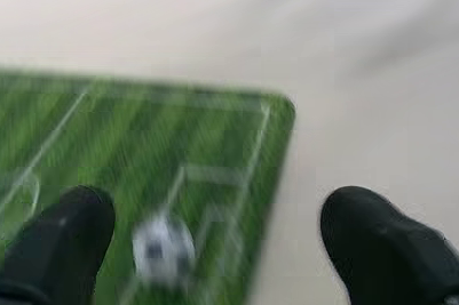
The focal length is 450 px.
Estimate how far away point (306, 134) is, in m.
0.21
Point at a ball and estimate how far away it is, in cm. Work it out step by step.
Position in the image: (163, 248)
Edges: (133, 251), (195, 251)
Span in pixels = 195 − 133 = 62 px
True span ≈ 2.3 cm
Depth = focal length × true span / span in pixels = 450 × 2.3 / 62 = 16.7 cm
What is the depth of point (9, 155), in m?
0.24
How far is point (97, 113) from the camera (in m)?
0.25
